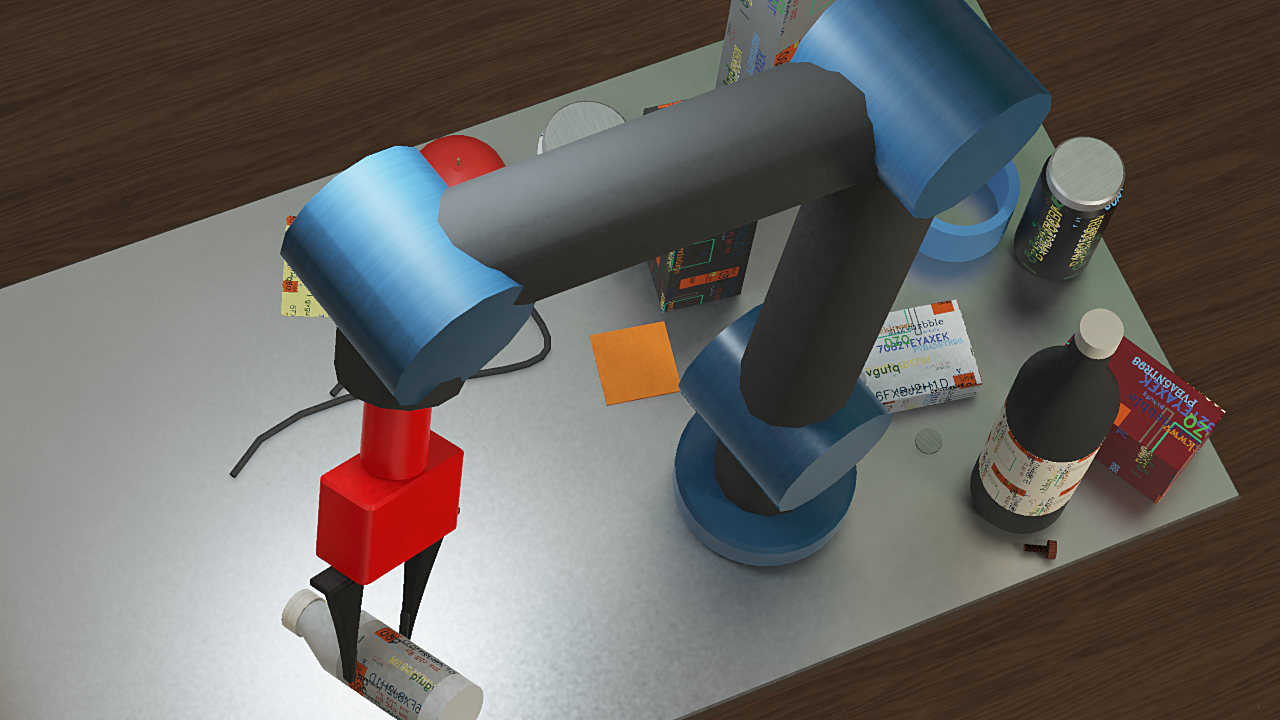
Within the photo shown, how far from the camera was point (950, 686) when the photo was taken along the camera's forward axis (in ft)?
9.230

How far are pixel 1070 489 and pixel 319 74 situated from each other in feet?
3.796

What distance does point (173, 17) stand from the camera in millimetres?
3046

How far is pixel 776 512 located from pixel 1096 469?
10.36 inches

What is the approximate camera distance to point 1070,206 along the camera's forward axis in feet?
7.206

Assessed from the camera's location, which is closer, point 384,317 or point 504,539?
point 384,317

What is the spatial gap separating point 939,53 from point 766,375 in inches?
15.22

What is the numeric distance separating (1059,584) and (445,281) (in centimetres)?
132.4

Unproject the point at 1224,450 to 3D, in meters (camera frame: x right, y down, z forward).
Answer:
(0.587, 0.091, 2.930)

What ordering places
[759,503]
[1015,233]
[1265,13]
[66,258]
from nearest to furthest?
[759,503] < [1015,233] < [66,258] < [1265,13]

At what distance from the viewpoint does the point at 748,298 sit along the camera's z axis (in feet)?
7.512

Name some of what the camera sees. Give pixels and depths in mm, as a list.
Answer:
- bottle [385,665]: 1878 mm
- bolt [1046,549]: 2213 mm

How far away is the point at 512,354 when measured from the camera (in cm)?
225.7

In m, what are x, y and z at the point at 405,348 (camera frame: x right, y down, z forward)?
(-0.135, -0.007, 1.674)

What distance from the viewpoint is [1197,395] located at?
7.228 ft

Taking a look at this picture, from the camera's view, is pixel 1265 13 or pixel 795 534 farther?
pixel 1265 13

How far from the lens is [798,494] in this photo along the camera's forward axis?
6.789 feet

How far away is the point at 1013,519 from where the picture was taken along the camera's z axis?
2.202 meters
